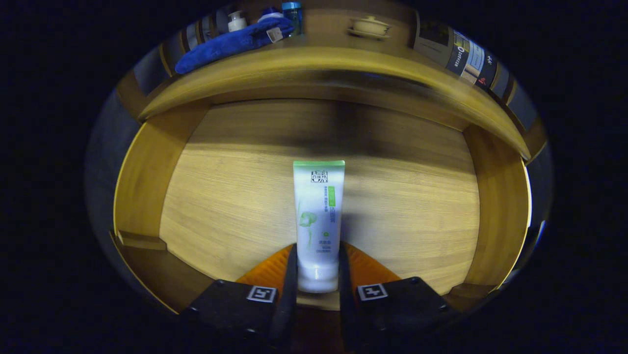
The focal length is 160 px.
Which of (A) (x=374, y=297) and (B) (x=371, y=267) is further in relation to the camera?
(B) (x=371, y=267)

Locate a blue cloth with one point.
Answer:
[230,44]

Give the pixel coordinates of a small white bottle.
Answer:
[237, 20]

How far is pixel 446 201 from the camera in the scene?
174 mm

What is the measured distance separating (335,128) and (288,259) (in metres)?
0.199

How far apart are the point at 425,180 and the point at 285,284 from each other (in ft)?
0.695

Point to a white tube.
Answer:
(319, 216)

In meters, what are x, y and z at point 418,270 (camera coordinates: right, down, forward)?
(0.123, 0.122, 0.141)

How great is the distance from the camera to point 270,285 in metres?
0.076

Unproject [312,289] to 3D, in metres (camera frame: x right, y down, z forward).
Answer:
(-0.006, 0.106, 0.111)

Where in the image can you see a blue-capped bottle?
[293,15]

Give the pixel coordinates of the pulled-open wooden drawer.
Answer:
(147, 166)

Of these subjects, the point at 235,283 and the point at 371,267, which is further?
the point at 371,267

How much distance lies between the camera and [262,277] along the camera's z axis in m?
0.085

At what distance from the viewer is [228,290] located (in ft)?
0.180

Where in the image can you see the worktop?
(324, 30)

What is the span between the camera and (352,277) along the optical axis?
87mm

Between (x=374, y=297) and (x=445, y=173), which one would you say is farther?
(x=445, y=173)

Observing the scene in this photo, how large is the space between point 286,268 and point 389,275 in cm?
7.4

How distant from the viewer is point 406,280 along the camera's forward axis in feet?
0.218

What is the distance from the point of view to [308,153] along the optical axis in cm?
20.3

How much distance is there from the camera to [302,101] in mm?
245
